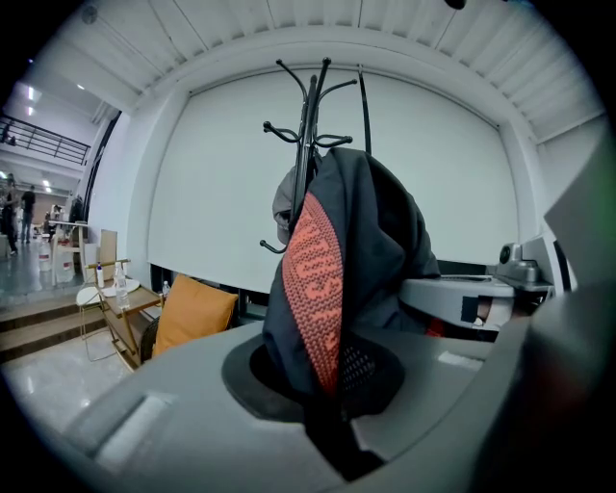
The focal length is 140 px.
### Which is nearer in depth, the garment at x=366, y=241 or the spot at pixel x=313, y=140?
The garment at x=366, y=241 is closer to the camera.

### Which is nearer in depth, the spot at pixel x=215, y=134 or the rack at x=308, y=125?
The rack at x=308, y=125 is closer to the camera.

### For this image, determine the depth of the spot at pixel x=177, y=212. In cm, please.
87 cm, roughly.

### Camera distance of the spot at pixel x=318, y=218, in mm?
Looks like 83 mm.

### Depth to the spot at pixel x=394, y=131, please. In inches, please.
Maybe 29 in.

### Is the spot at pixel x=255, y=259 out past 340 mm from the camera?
Yes

